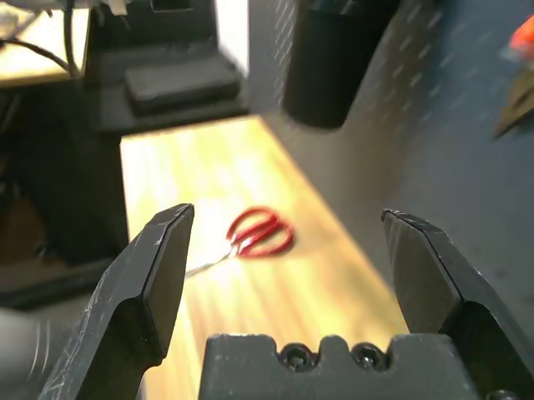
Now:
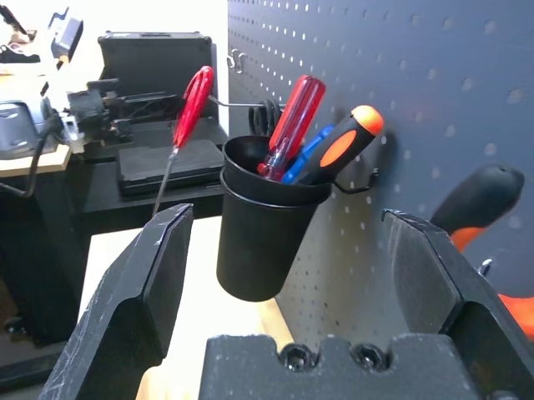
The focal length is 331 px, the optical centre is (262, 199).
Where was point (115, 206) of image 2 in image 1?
[130, 124]
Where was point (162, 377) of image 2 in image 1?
[215, 244]
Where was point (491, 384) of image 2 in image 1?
on the gripper
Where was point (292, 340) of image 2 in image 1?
[328, 213]
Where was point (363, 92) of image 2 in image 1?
out of view
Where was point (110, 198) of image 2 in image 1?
[124, 116]
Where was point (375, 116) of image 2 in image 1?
out of view
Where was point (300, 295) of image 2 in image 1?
[340, 162]
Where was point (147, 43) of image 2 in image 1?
out of view
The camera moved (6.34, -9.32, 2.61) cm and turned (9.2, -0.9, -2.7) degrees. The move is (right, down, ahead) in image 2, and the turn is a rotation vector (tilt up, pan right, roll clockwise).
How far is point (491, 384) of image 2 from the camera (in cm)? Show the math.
Same point in image 1: it moves with the camera, so can't triangulate
Depth by eye ≈ 7.0 cm
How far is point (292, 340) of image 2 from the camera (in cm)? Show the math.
Same point in image 1: (328, 213)
Lens distortion: small
Without the rotation = (328, 213) rotated by (-9.2, 0.9, 2.7) degrees = (333, 271)
Shift in y = 271 − 340 = -69 px
Pixels from centre = 271 − 199 = 72 px
Depth = (focal length × move down − pixels from centre × move ahead) ÷ shift = (331 × (-9.32) − 72 × 2.61) ÷ (-69) = (-3084.92 − 187.92) ÷ (-69) = -3272.84 ÷ (-69) = 47.4 cm
